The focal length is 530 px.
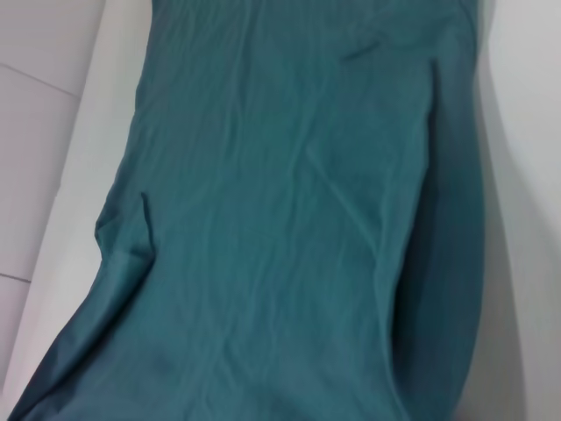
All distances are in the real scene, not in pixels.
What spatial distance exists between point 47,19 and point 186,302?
894mm

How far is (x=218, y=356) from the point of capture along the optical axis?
35.8cm

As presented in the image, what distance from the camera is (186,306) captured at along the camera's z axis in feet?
1.370

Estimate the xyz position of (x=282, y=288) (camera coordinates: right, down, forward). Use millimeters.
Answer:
(-2, 47, 327)

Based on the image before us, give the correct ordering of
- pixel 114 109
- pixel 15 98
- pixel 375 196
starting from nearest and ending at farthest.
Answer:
pixel 375 196 < pixel 114 109 < pixel 15 98

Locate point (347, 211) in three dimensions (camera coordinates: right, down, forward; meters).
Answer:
(0.035, 0.000, 0.302)

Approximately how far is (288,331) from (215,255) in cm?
11.7

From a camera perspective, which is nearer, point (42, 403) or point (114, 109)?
point (42, 403)

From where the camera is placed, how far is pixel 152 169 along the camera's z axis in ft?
1.902

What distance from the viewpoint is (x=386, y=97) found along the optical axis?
1.012ft

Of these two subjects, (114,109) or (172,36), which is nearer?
(172,36)

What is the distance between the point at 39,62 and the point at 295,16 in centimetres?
79.8

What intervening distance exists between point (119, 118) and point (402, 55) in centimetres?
57.0

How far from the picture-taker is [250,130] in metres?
0.428

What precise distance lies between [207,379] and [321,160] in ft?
0.545

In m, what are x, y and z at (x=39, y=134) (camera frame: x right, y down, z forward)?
(-0.465, -0.147, 1.011)

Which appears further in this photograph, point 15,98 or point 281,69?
point 15,98

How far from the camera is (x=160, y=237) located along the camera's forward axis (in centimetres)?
50.3

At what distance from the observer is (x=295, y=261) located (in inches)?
12.76

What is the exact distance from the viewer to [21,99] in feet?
3.296

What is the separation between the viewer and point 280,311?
32.1 cm

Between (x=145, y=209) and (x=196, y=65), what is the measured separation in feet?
0.542

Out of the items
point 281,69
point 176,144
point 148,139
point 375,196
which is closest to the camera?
point 375,196
